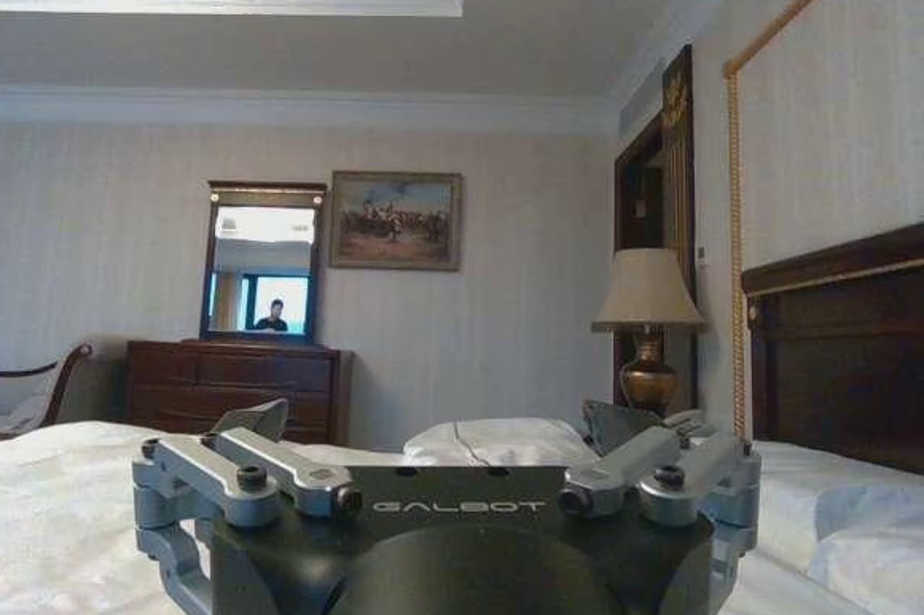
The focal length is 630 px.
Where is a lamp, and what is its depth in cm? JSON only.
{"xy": [649, 300], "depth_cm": 228.1}
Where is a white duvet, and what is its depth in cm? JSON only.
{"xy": [23, 555], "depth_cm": 74.1}
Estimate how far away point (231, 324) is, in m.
3.741
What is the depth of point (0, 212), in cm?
392.7
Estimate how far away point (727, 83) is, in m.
2.262
